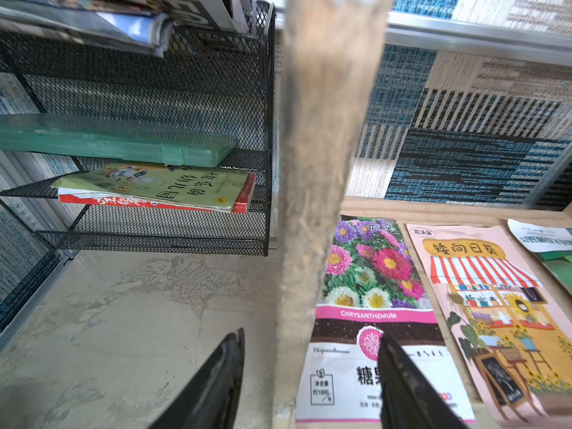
Q: Need to know: does aligning with the chrysanthemum bag @ (x=371, y=297) require a leftward move of the jaws?
A: no
